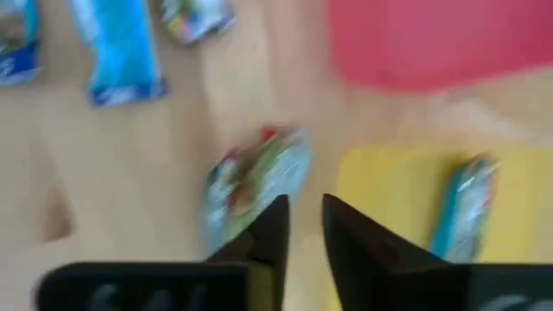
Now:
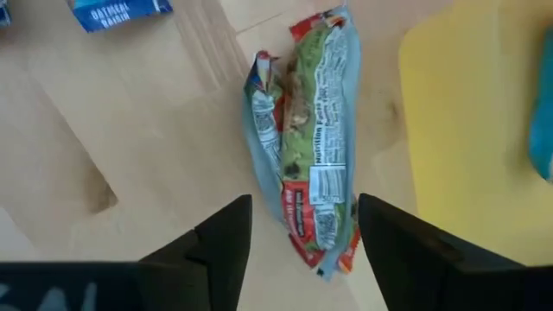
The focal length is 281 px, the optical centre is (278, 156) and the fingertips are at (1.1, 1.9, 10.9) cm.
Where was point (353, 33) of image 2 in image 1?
[306, 149]
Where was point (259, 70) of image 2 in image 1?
[225, 166]
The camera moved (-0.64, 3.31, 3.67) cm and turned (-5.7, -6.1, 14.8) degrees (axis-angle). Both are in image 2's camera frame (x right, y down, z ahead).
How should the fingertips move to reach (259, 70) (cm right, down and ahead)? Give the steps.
Match in image 1: (225, 166)
Lens distortion: small
Without the rotation = (225, 166) rotated by (5.7, 6.1, -14.8) degrees = (256, 148)
Shift in y = 148 − 70 = 78 px
Pixels from centre = 148 − 156 = -8 px
Depth = (focal length × move down − pixels from centre × move ahead) / shift = (281 × 3.31 − (-8) × 3.67) / 78 = (930.11 − (-29.36)) / 78 = 959.47 / 78 = 12.3 cm
Right of the camera = (x − centre x) × depth / focal length = (259 − 278) × 12.3 / 281 = -0.8 cm
Down from the camera = (y − centre y) × depth / focal length = (70 − 156) × 12.3 / 281 = -3.8 cm
From the fingertips = (right, down, depth) − fingertips = (-0.8, -3.8, 12.3) − (1.1, 1.9, 10.9) = (-1.9, -5.7, 1.4) cm
Between the fingers? no
